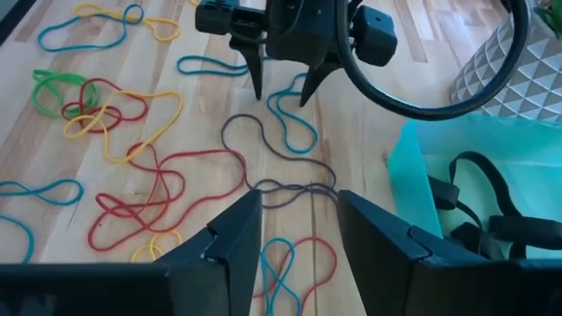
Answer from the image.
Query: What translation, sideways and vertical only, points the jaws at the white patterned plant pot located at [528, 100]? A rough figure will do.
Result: The offset is 9 inches right and 0 inches up.
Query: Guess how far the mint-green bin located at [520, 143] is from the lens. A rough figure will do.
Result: Approximately 12 inches.
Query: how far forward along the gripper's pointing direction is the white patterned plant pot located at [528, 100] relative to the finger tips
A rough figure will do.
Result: The white patterned plant pot located at [528, 100]: 7 inches.
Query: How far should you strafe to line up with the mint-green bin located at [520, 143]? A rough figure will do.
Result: Looks like 10 inches right.
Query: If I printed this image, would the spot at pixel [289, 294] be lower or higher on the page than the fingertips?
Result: In the image, the spot at pixel [289, 294] appears lower than the fingertips.
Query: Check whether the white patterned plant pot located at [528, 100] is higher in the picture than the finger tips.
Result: Yes.
